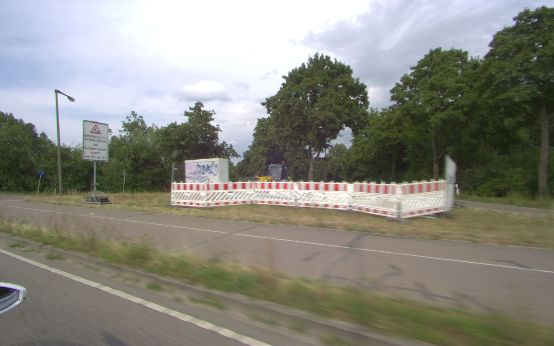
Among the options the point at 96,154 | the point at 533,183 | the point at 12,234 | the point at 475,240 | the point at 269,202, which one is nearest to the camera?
the point at 475,240

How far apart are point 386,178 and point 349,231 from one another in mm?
46579

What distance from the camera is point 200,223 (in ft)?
27.9

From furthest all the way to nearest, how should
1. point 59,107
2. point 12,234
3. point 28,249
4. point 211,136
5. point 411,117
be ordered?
point 211,136, point 411,117, point 59,107, point 12,234, point 28,249

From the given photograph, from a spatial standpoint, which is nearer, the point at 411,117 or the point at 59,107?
the point at 59,107

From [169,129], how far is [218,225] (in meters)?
25.7

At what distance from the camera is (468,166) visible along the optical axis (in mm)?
29307

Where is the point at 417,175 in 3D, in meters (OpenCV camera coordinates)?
(16.91, -0.32, 34.15)

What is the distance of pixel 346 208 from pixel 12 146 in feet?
132

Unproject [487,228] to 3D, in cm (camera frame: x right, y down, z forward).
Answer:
(530, 122, 715)

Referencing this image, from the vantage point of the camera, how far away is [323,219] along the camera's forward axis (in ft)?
26.3

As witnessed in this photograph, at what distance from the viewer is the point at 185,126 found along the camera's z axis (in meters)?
29.7

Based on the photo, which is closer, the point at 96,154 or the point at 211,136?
the point at 96,154

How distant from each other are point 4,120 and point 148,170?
19.5 metres

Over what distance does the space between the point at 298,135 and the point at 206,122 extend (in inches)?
399

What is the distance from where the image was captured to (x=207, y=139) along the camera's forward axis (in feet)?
110

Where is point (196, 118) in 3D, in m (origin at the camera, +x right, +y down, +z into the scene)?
(-9.87, -7.09, 34.59)

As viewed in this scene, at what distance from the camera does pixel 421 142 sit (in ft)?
122

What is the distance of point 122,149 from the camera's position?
36013 mm

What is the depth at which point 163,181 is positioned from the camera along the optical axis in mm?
41973

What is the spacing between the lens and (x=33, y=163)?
114 feet

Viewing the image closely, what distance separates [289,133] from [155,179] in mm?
19383
